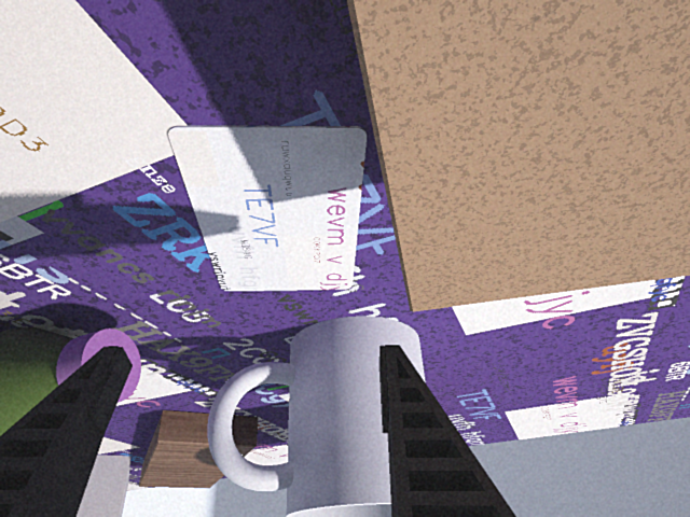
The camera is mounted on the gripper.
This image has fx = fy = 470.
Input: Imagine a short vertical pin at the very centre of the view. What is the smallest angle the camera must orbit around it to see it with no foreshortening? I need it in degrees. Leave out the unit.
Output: 34
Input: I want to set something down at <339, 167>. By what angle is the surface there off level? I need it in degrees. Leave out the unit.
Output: 0
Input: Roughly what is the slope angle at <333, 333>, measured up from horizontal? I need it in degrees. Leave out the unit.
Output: 90
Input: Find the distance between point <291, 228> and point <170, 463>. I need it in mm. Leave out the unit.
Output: 290
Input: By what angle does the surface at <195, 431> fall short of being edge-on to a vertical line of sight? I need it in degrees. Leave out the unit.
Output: 0
